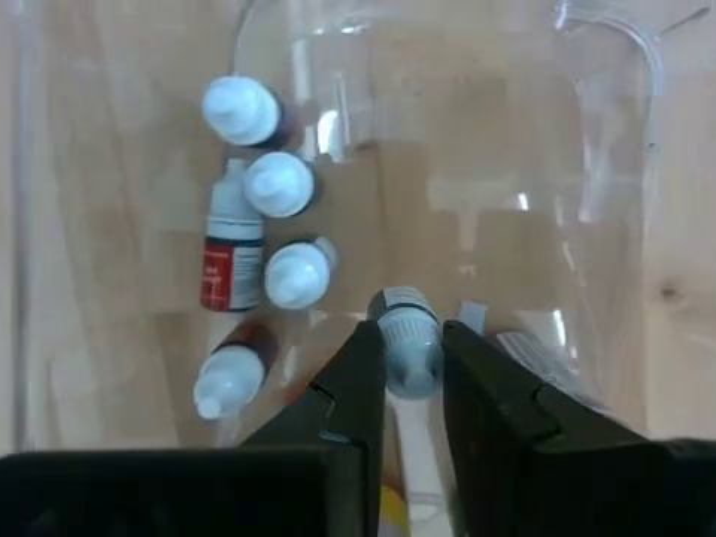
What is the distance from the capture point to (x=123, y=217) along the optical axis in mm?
171

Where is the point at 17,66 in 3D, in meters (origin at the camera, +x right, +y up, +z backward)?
(-0.114, 0.067, -0.164)

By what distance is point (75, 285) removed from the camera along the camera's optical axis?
0.177 meters

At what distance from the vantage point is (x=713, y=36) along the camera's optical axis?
15.3 cm

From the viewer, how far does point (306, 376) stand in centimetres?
17.9

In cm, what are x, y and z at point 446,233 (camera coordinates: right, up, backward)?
(3.1, 1.2, -16.7)

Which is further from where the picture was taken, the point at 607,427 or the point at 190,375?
the point at 190,375

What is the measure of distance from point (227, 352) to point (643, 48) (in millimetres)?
164

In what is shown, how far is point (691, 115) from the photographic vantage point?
157 mm

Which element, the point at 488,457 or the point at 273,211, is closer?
the point at 488,457

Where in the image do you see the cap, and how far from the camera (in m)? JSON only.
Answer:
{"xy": [407, 358], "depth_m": 0.098}

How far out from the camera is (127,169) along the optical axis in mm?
169

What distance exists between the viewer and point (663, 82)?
15.6 centimetres

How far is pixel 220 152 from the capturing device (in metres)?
0.166

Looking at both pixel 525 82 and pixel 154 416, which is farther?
pixel 154 416

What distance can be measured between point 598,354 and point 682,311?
0.033 m

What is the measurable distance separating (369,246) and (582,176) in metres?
0.077

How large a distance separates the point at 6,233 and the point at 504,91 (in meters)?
0.180
